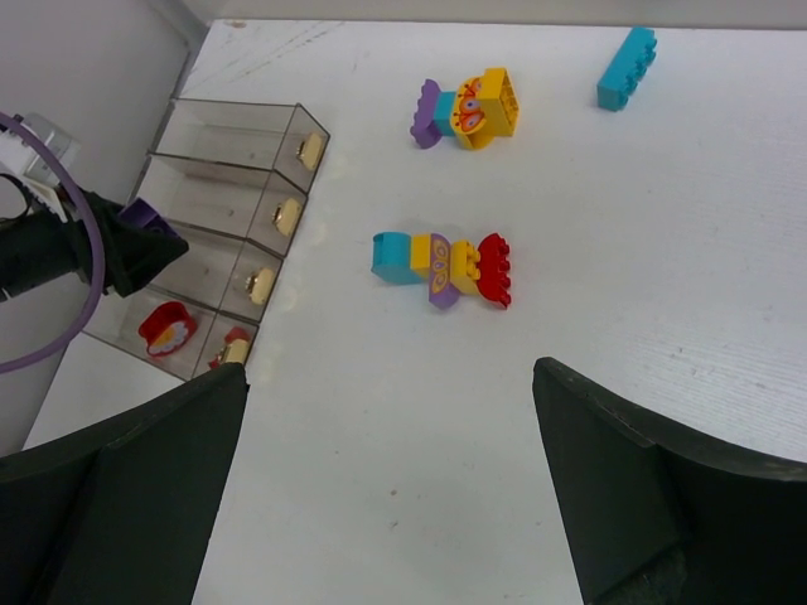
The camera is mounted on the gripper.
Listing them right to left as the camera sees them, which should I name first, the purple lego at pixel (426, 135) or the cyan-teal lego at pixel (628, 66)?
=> The cyan-teal lego.
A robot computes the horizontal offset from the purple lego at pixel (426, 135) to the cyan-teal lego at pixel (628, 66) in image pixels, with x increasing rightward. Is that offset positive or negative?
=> Positive.
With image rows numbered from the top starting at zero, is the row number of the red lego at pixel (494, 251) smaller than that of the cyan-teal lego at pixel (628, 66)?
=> No.
